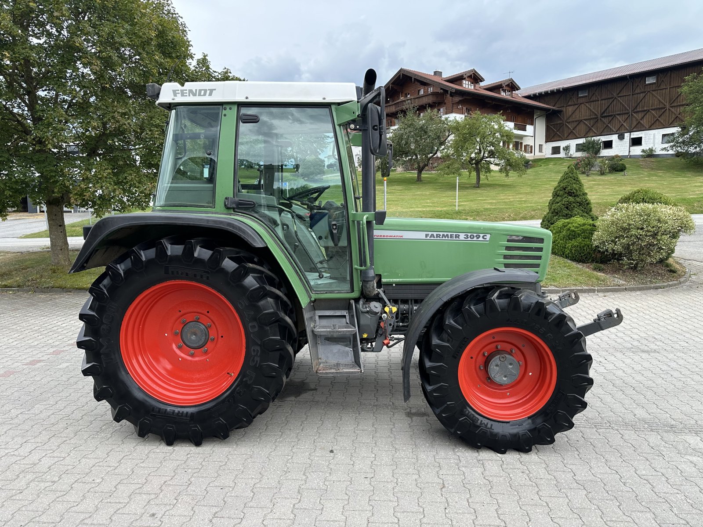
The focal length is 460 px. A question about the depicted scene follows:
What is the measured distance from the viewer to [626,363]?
15.6 ft

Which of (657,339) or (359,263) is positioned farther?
(657,339)

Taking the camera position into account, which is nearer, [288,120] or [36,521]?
[36,521]

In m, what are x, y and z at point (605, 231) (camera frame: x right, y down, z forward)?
(4.85, -0.61, 8.86)

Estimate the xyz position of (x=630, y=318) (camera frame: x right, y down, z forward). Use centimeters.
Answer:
(393, 77, 654)

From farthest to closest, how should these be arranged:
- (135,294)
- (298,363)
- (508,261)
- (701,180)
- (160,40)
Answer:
(701,180) > (160,40) > (298,363) > (508,261) > (135,294)

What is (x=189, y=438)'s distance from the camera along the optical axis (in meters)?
3.17

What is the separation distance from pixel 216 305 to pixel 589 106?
52.2 m

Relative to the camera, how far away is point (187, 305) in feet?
10.8

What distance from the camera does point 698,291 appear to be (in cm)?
813

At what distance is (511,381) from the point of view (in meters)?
3.19

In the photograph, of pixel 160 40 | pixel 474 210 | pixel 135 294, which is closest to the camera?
pixel 135 294

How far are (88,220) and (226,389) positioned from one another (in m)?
19.4

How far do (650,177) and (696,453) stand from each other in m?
36.0

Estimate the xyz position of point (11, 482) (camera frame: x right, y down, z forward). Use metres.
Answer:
(-2.01, 1.29, 2.74)

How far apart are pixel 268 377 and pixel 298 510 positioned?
847 millimetres

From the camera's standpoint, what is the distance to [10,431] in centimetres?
338

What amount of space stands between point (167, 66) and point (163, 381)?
23.0ft

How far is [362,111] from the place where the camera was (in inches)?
123

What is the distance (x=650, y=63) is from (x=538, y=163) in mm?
13619

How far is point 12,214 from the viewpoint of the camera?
29.4m

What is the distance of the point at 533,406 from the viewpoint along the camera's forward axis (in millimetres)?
3145

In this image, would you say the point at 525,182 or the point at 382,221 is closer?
the point at 382,221
